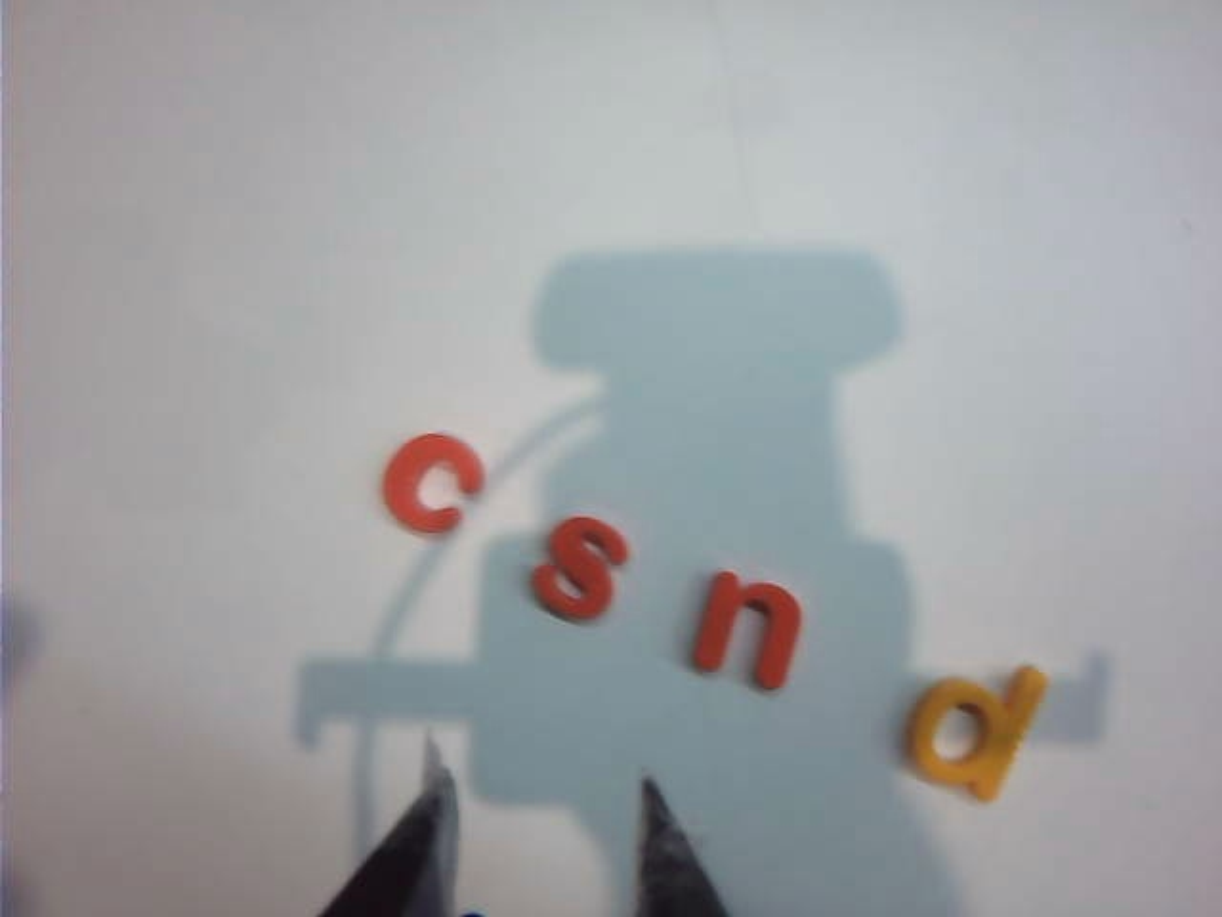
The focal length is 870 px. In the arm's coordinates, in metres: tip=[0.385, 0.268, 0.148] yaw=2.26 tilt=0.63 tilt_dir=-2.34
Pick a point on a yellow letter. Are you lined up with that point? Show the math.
Yellow letter: pixel (976, 730)
Where the gripper would land if it went straight down: (626, 647)
Gap right in the picture ≈ 0.080 m
Gap up in the picture ≈ -0.016 m
Picture right, in the arm's axes = (cos(yaw), sin(yaw)) = (cos(2.26), sin(2.26)) = (-0.636, 0.772)
Picture up, in the arm's axes = (-sin(yaw), cos(yaw)) = (-0.772, -0.636)
Move = gap right × picture right + gap up × picture up = 0.080 × (-0.636, 0.772) + (-0.016) × (-0.772, -0.636) = (-0.039, 0.072) m
Target = tip + move = (0.385, 0.268) + (-0.039, 0.072) = (0.346, 0.340) m
Distance to move = √((-0.039)² + 0.072²) = 0.082 m
Lined up (within 0.02 m)? 0.082 ≥ 0.02, so no
